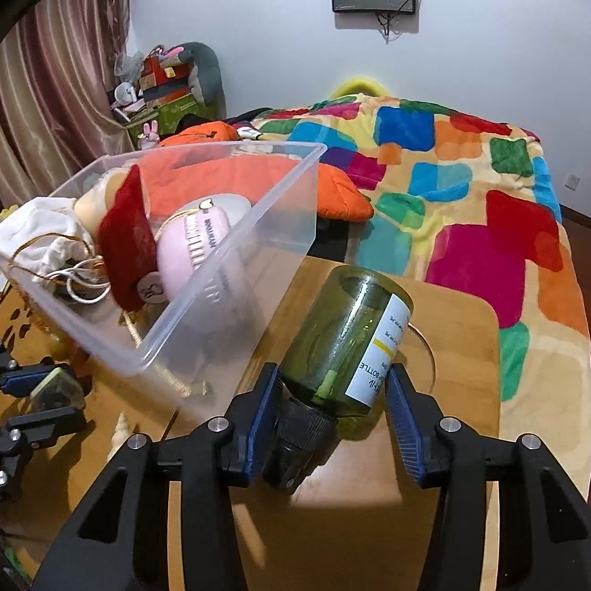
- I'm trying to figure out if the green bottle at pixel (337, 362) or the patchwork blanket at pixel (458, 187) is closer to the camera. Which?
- The green bottle is closer.
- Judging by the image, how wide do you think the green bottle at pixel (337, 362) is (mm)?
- Approximately 38 millimetres.
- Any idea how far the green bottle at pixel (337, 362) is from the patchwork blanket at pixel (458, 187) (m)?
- My estimate is 0.47 metres.
